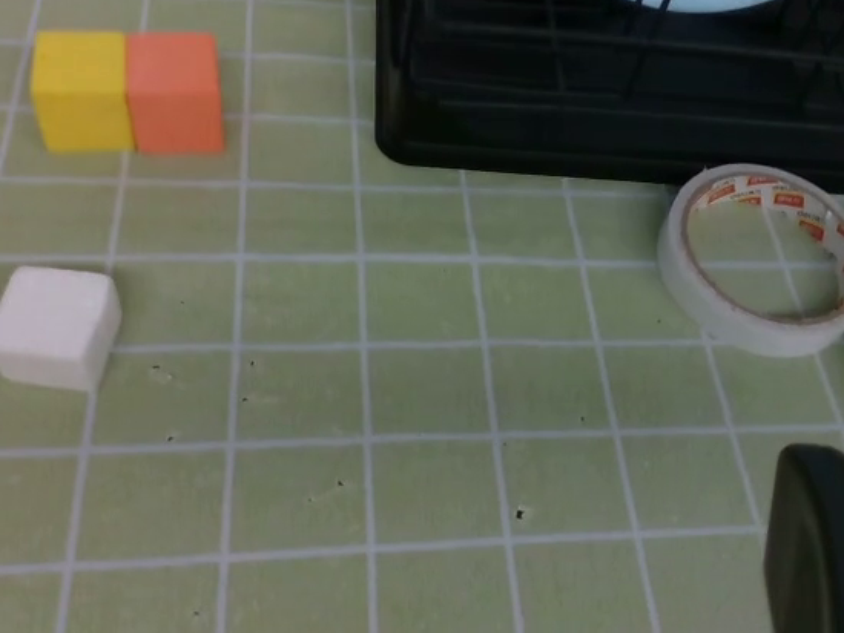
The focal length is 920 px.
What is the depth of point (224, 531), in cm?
32.5
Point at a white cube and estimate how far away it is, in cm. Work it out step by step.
Position in the image: (56, 327)
Endpoints: (52, 386), (65, 270)
Apparent span = sqrt((65 - 52)^2 + (386 - 270)^2) = 117 px
Actual span: about 4.3 cm
Depth = focal length * actual span / apparent span = 920 * 4.3 / 117 = 33.8 cm
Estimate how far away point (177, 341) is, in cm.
36.7
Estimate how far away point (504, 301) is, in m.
0.404
